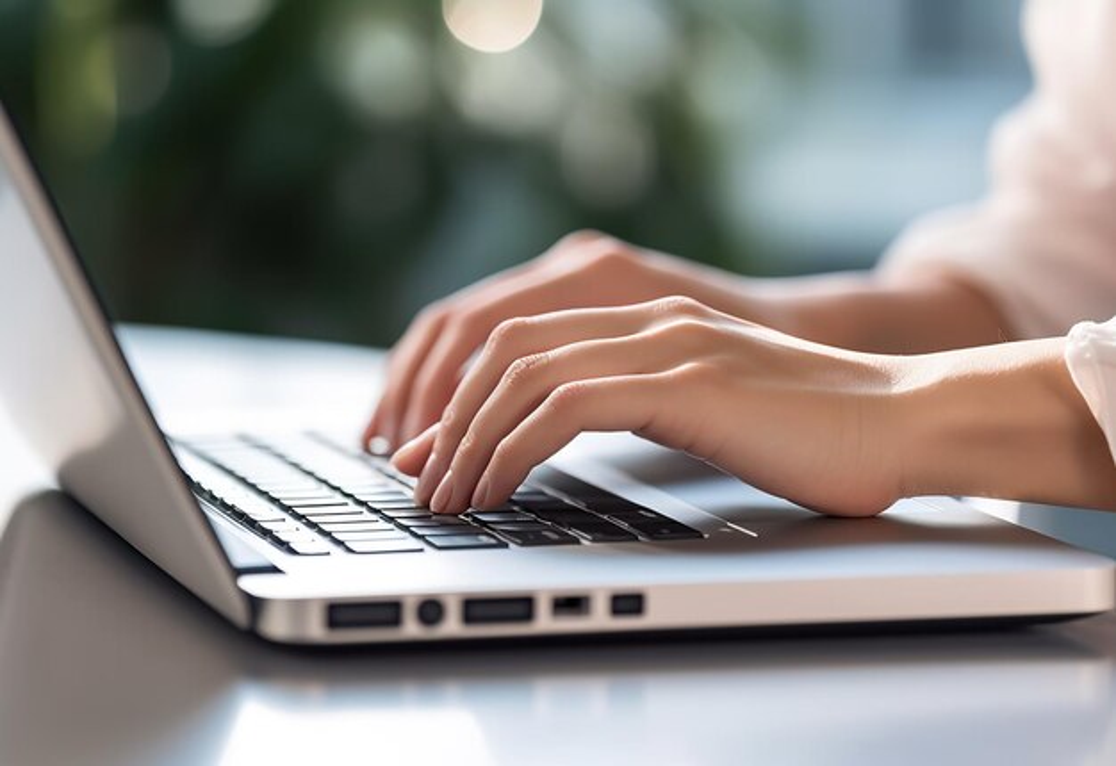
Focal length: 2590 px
Could you estimate how far the laptop keyboard is from the camera? Give it in cm. A rough figure will do. Tell me briefly.

Close to 76 centimeters.

